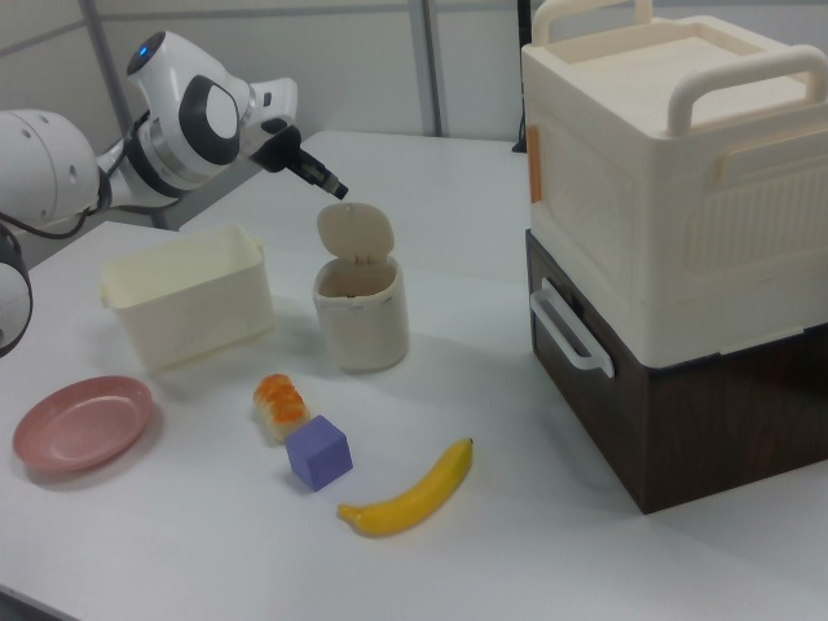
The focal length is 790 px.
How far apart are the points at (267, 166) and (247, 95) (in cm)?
10.5
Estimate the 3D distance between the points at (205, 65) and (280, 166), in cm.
17.4
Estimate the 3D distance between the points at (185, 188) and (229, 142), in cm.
8.4
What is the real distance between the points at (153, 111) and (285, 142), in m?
0.195
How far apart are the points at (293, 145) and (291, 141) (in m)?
0.005
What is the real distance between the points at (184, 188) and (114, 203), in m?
0.084
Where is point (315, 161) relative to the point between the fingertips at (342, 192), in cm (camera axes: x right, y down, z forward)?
-3.2, -3.3, -7.4
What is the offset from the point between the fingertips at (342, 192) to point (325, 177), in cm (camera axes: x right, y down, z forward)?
-1.4, -0.5, -10.0
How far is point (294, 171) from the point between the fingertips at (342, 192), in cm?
10.6
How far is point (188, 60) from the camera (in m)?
0.943
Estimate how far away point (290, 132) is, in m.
1.075
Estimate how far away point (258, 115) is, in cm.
100.9
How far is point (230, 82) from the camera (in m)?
0.998
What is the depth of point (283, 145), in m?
1.068
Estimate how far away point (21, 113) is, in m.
0.714
